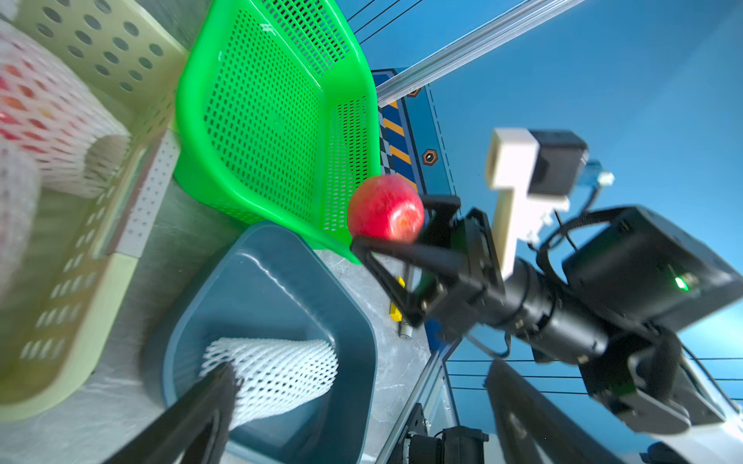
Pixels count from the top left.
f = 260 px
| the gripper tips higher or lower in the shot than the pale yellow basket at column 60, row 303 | lower |
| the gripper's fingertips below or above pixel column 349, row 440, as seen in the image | above |
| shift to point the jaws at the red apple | right by 1.7 cm; up by 1.5 cm |
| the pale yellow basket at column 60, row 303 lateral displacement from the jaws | left by 15.5 cm |
